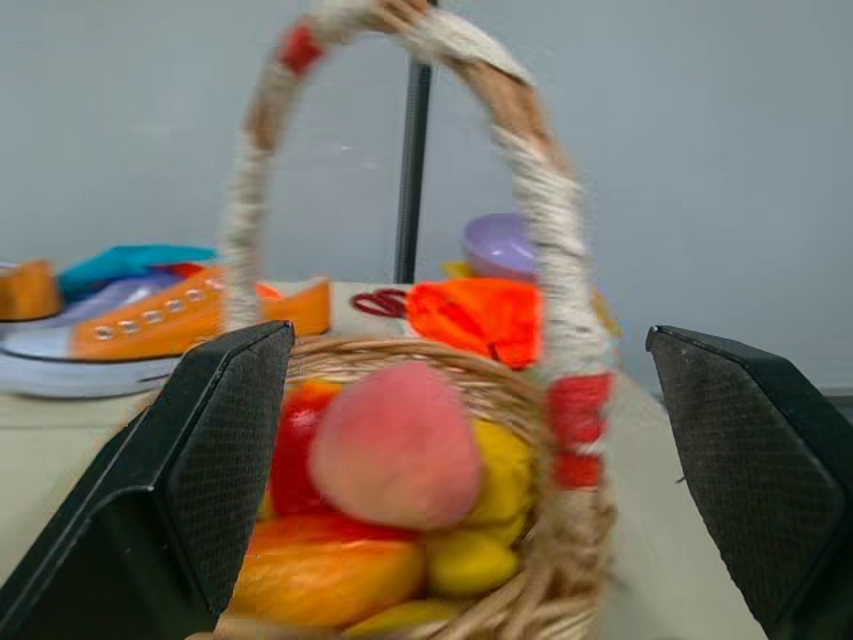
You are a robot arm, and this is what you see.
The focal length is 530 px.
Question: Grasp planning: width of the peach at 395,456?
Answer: 6.8cm

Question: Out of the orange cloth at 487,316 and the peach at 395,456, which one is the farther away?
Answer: the orange cloth

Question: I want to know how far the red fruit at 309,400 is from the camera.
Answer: 25.9cm

